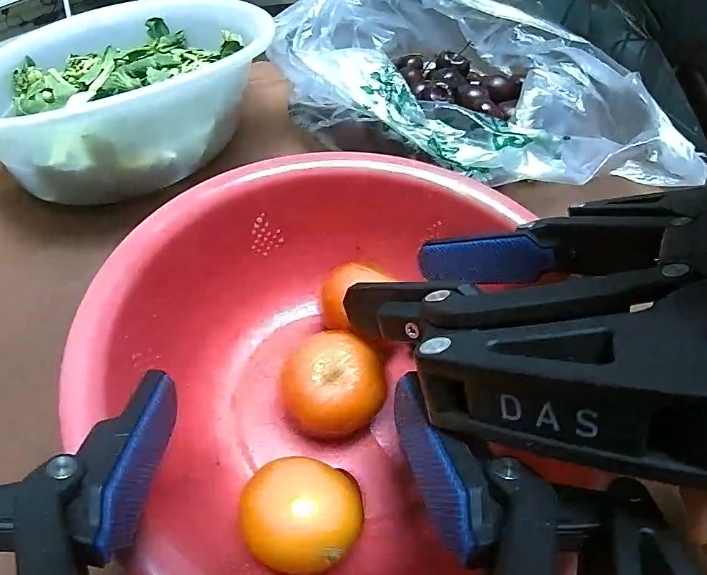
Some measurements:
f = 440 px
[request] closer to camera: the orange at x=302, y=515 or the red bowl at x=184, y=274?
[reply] the orange
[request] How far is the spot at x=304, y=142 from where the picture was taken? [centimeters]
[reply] The camera is 29.9cm from the spot at x=304, y=142.
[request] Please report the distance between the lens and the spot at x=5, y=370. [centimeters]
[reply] The camera is 16.0cm from the spot at x=5, y=370.
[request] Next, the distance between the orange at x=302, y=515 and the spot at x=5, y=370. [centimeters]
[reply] I get 16.2cm.
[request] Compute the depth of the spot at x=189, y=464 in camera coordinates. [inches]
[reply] Close to 5.3in.
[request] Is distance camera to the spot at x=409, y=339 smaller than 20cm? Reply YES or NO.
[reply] YES
